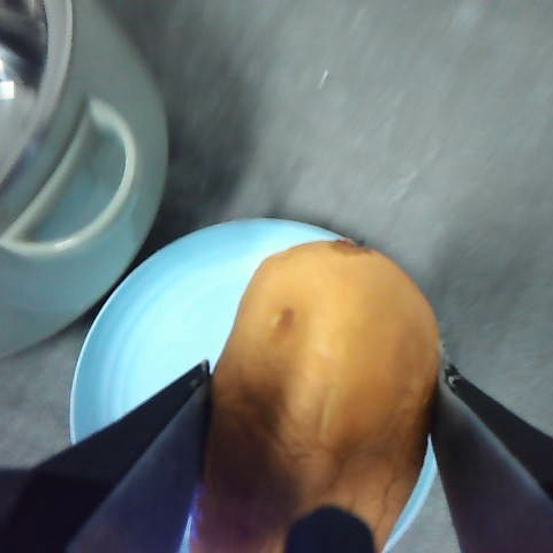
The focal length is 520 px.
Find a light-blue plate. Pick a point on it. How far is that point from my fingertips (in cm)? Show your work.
Where the fingertips would meet: pixel (321, 375), depth ≈ 13.4 cm
Light-blue plate: pixel (165, 322), depth ≈ 30.9 cm
Ahead = object depth - fingertip depth = 30.9 - 13.4 = 17.5 cm
Right of the fingertips ≈ -9.3 cm
Down from the fingertips ≈ 0.2 cm
Distance = sqrt(ahead^2 + right^2 + down^2) = sqrt(17.5^2 + (-9.3)^2 + 0.2^2) = 19.8 cm
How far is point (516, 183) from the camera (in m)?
0.328
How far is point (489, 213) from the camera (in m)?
0.324
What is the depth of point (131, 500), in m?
0.084
